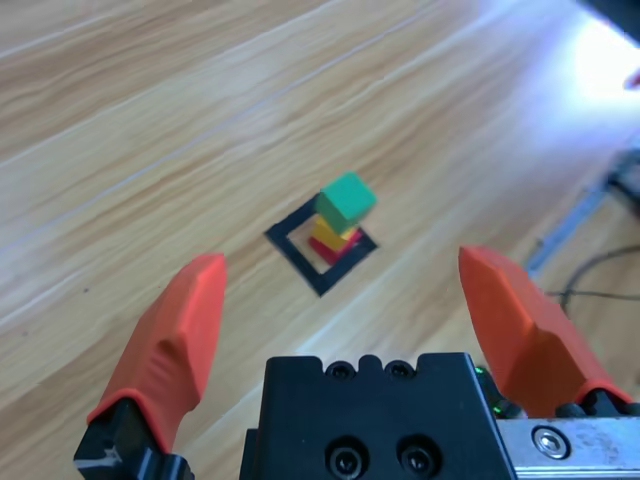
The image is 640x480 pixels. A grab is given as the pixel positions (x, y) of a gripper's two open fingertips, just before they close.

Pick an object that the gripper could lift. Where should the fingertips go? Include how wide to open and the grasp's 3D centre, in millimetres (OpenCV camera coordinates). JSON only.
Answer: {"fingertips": [[307, 215], [377, 211]], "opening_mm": 73, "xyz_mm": [24, -30, 398]}

